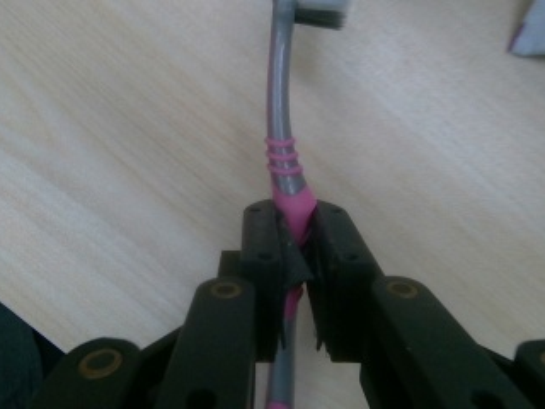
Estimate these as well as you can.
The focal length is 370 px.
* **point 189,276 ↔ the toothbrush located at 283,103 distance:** 2.8 inches.
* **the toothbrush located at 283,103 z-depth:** 3.7 inches.
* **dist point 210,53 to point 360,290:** 3.4 inches.
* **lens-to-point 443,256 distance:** 4.9 inches.
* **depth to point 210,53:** 4.6 inches.
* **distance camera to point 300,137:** 4.7 inches.
